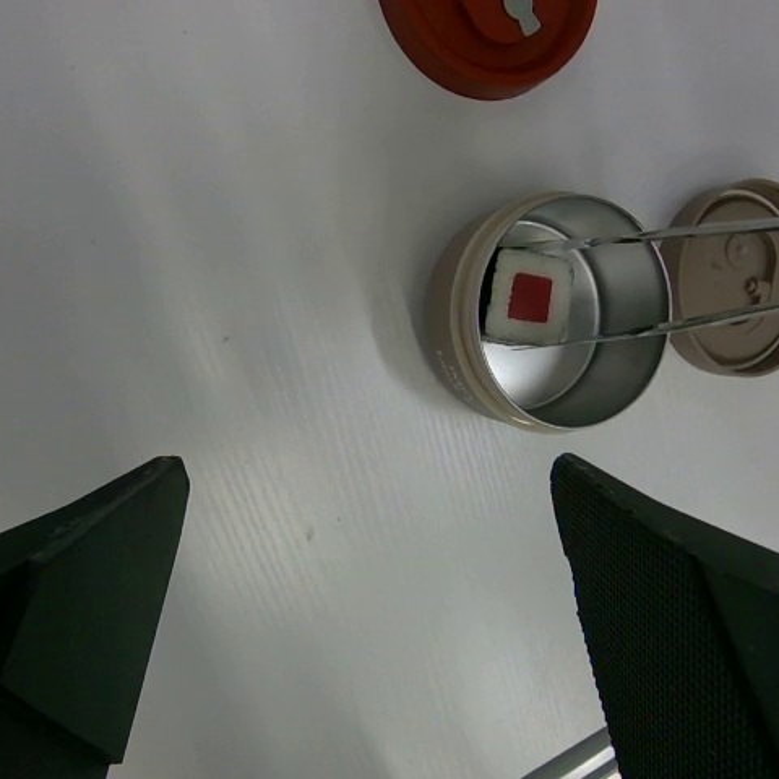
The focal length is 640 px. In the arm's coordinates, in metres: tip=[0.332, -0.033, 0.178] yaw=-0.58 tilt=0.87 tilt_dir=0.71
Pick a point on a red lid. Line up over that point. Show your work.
Red lid: at (489, 30)
Going straight down, the gripper lands at: (262, 417)
Gap right in the image ≈ 0.108 m
Gap up in the image ≈ 0.187 m
Image right, in the arm's axes = (cos(yaw), sin(yaw)) = (cos(-0.58), sin(-0.58)) = (0.836, -0.548)
Image up, in the arm's axes = (-sin(yaw), cos(yaw)) = (0.548, 0.836)
Move = gap right * image right + gap up * image up = 0.108 * (0.836, -0.548) + 0.187 * (0.548, 0.836) = (0.193, 0.097) m
Goal = tip + move = (0.332, -0.033) + (0.193, 0.097) = (0.525, 0.064) m
Distance to move = sqrt(0.193^2 + 0.097^2) = 0.216 m
Lined up to begin with (within 0.02 m)? 0.216 >= 0.02, so no
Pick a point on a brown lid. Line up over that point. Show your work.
Brown lid: at (748, 276)
Going straight down, the gripper lands at: (262, 417)
Gap right in the image ≈ 0.299 m
Gap up in the image ≈ 0.078 m
Image right, in the arm's axes = (cos(yaw), sin(yaw)) = (cos(-0.58), sin(-0.58)) = (0.836, -0.548)
Image up, in the arm's axes = (-sin(yaw), cos(yaw)) = (0.548, 0.836)
Move = gap right * image right + gap up * image up = 0.299 * (0.836, -0.548) + 0.078 * (0.548, 0.836) = (0.293, -0.099) m
Goal = tip + move = (0.332, -0.033) + (0.293, -0.099) = (0.625, -0.132) m
Distance to move = sqrt(0.293^2 + (-0.099)^2) = 0.309 m
Lined up to begin with (within 0.02 m)? 0.309 >= 0.02, so no
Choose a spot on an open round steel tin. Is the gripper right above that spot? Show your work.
Open round steel tin: at (624, 273)
Going straight down, the gripper lands at: (262, 417)
Gap right in the image ≈ 0.184 m
Gap up in the image ≈ 0.071 m
Image right, in the arm's axes = (cos(yaw), sin(yaw)) = (cos(-0.58), sin(-0.58)) = (0.836, -0.548)
Image up, in the arm's axes = (-sin(yaw), cos(yaw)) = (0.548, 0.836)
Move = gap right * image right + gap up * image up = 0.184 * (0.836, -0.548) + 0.071 * (0.548, 0.836) = (0.193, -0.041) m
Goal = tip + move = (0.332, -0.033) + (0.193, -0.041) = (0.525, -0.074) m
Distance to move = sqrt(0.193^2 + (-0.041)^2) = 0.197 m
Lined up (within 0.02 m)? 0.197 >= 0.02, so no
